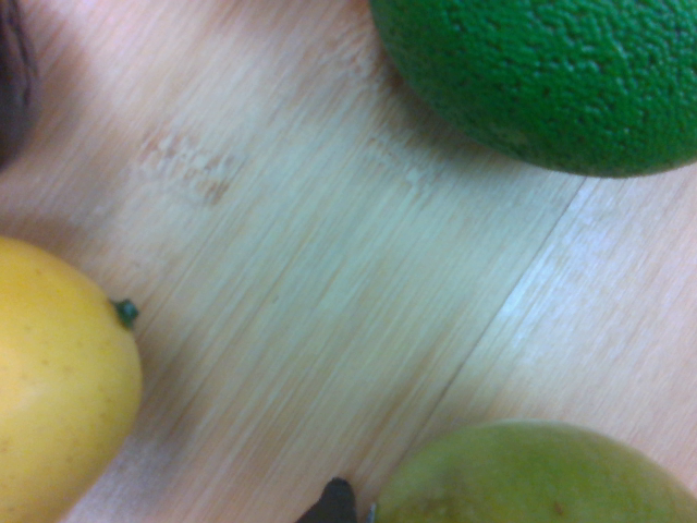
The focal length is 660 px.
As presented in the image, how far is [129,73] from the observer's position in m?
0.136

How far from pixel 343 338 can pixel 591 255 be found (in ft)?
0.199

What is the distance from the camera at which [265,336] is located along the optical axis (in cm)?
14.3

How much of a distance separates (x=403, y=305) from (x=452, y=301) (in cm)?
1.1

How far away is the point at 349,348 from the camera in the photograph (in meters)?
0.146

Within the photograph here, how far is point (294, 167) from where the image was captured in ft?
0.466

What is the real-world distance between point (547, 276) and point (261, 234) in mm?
66

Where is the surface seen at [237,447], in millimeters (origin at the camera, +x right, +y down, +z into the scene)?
(-24, 40, 144)

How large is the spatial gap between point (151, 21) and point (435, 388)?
9.9cm

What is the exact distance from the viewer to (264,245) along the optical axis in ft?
0.466

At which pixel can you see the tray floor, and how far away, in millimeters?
(326,272), 145 millimeters

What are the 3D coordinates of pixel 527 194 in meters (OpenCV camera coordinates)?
(0.041, -0.015, 0.150)

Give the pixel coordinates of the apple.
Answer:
[535, 479]

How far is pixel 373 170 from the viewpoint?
145mm

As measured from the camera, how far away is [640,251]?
156 millimetres

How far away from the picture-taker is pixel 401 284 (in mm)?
147
